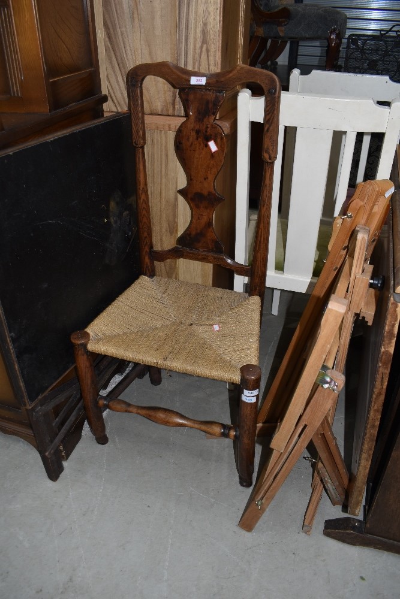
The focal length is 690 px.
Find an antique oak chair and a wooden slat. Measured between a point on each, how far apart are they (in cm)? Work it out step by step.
Antique oak chair: at (182, 305), depth ≈ 195.9 cm
Wooden slat: at (306, 199), depth ≈ 203.0 cm
Offset in the image plane ≈ 48.0 cm
Depth offset = 203.0 − 195.9 = 7.1 cm
Distance = √(offset in the image plane² + depth offset²) = √(48.0² + 7.1²) = 48.5 cm
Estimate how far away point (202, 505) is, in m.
1.873
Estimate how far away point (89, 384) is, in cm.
187.4
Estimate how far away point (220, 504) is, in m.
1.877
